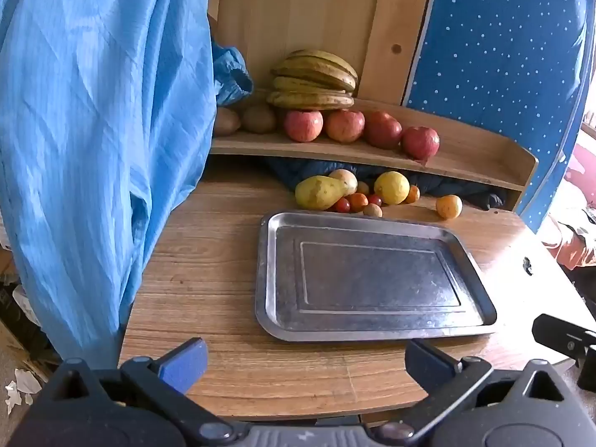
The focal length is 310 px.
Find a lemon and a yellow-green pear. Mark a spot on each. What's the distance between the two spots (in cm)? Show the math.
Lemon: pixel (391, 188), depth ≈ 45.8 cm
Yellow-green pear: pixel (318, 192), depth ≈ 41.9 cm
Difference in the image plane ≈ 11.9 cm
Depth difference = 45.8 - 41.9 = 3.9 cm
Straight-line distance = sqrt(difference in the image plane^2 + depth difference^2) = sqrt(11.9^2 + 3.9^2) = 12.5 cm
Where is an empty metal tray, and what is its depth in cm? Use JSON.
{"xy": [380, 275], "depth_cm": 37.2}
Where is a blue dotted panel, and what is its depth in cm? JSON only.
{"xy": [500, 51], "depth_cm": 40.1}
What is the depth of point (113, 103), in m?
0.209
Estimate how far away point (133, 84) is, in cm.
21.4
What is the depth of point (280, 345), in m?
0.287
